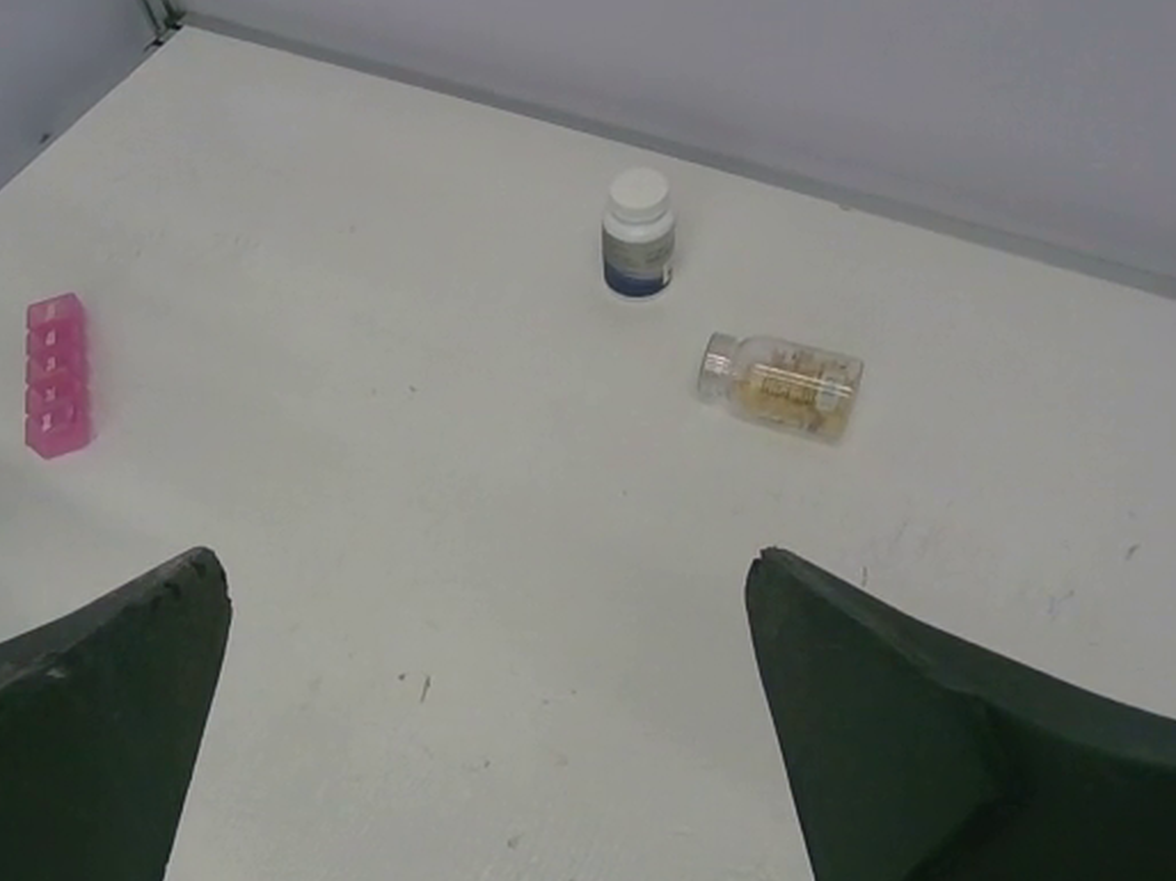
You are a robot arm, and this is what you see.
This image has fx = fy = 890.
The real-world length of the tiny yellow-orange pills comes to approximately 0.10 metres.
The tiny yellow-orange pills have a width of 0.05 metres.
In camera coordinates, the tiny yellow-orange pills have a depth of 0.55 metres.
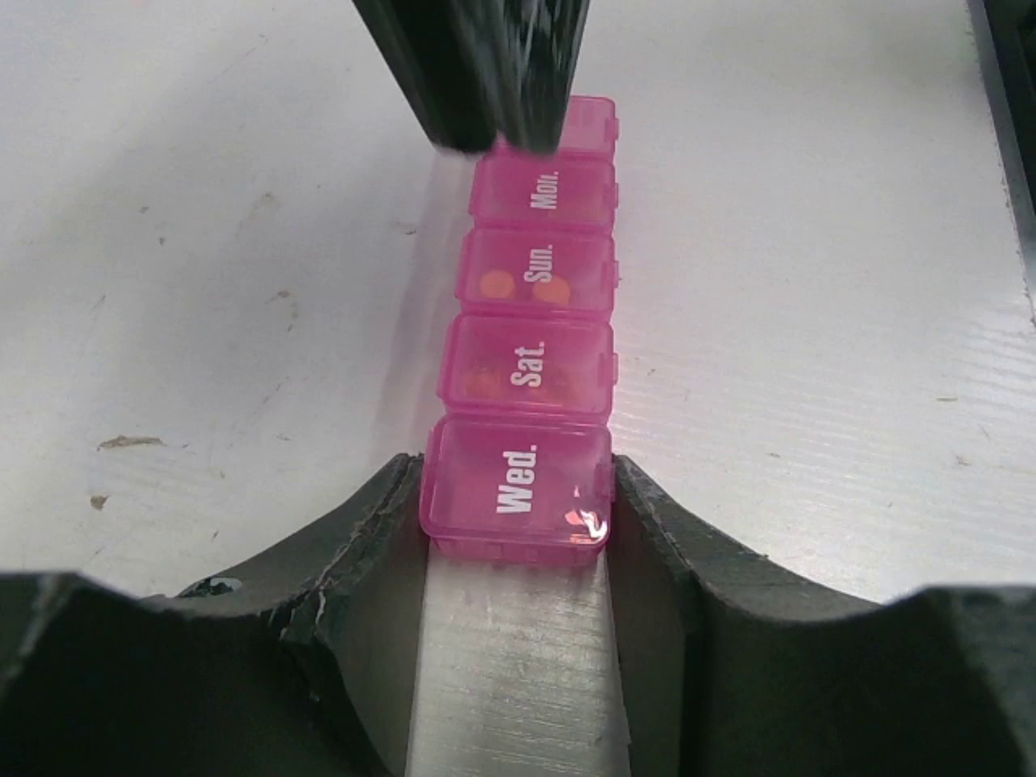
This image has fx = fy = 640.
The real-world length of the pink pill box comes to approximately 0.04 metres.
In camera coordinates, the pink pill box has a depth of 0.15 metres.
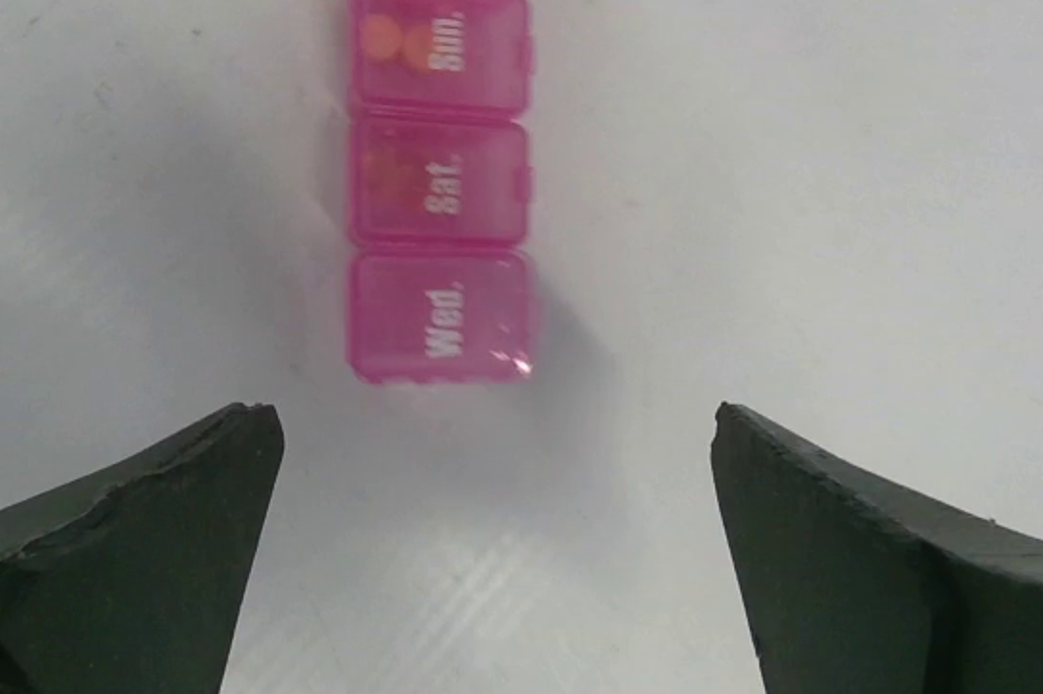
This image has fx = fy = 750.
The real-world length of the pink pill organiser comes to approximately 0.04 metres.
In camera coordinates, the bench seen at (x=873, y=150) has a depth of 0.22 metres.
